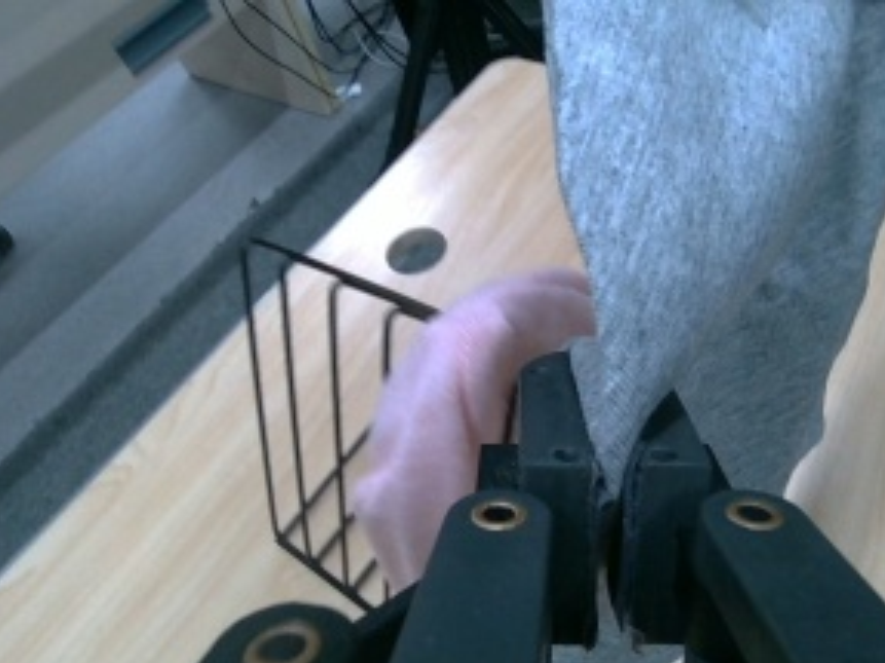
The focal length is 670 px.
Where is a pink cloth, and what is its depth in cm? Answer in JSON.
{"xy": [442, 408], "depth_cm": 22.2}
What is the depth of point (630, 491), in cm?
8.4
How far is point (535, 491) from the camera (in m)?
0.081
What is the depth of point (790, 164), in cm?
9.5
